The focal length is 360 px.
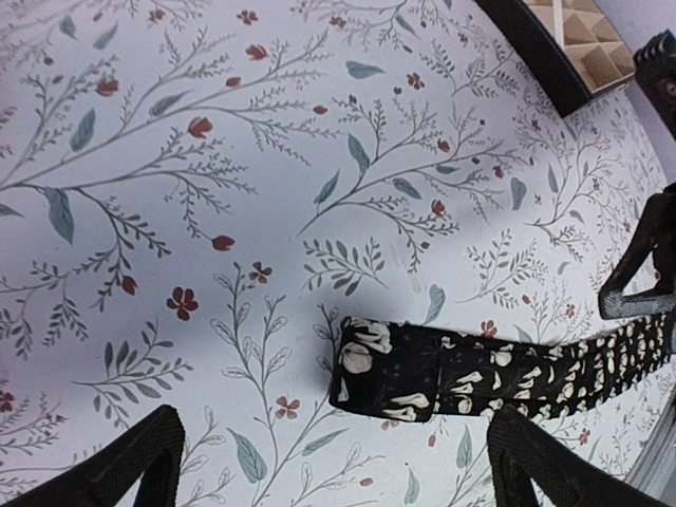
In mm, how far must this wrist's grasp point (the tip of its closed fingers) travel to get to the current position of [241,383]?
99

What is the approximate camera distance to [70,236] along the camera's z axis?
0.537 feet

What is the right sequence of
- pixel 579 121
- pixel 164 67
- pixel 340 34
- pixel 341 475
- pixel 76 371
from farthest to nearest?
pixel 579 121 > pixel 340 34 > pixel 164 67 > pixel 341 475 > pixel 76 371

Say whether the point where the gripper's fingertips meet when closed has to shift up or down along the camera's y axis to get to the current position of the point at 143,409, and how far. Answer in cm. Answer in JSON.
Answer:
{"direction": "down", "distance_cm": 3.2}

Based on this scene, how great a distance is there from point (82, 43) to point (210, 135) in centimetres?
13.3

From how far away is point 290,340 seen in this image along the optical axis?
191mm

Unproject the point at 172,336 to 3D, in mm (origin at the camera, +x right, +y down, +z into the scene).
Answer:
(-85, 46, 172)

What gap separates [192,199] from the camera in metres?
0.191

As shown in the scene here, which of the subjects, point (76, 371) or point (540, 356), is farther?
point (540, 356)

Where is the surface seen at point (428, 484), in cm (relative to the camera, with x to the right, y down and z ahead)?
(6.0, 15.3, 19.4)

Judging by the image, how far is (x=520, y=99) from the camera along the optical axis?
0.310 meters

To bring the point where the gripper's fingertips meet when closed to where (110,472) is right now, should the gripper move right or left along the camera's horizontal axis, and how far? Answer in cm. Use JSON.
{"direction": "left", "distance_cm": 4.9}

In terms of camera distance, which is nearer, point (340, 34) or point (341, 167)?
point (341, 167)

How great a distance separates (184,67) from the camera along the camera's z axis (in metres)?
0.207

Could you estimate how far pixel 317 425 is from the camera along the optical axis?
184 mm

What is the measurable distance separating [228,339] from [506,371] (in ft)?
0.583

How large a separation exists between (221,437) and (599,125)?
0.525 meters

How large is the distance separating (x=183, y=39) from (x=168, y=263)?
161mm

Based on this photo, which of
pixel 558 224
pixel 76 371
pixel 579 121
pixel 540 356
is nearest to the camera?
pixel 76 371

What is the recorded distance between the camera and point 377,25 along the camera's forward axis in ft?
0.888

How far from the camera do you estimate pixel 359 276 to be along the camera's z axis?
212 millimetres

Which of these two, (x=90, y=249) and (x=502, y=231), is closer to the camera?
(x=90, y=249)

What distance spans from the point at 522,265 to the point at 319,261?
164 millimetres

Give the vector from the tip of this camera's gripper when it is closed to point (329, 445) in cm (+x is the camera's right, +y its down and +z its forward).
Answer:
(-0.4, 5.9, 8.9)

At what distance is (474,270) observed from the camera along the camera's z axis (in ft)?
0.788

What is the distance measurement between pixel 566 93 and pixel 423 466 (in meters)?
0.381

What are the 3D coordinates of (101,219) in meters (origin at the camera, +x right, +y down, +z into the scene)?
(-0.130, -0.016, 0.172)
